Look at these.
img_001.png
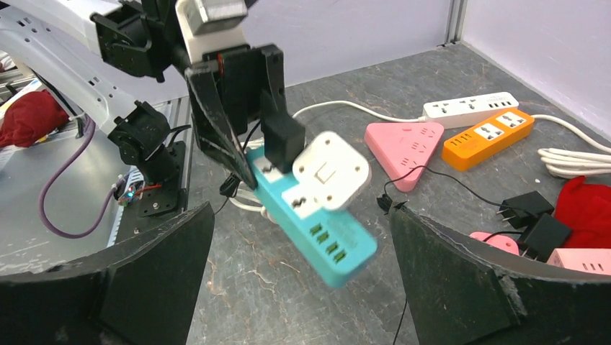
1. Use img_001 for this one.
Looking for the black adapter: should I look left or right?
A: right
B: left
A
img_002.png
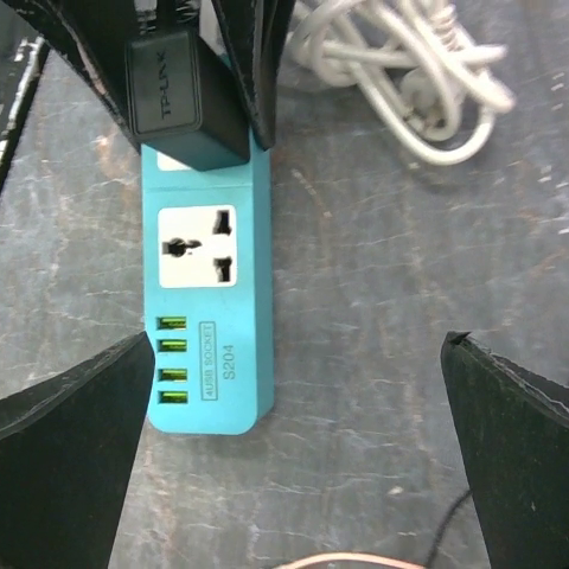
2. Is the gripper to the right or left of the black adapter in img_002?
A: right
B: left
A
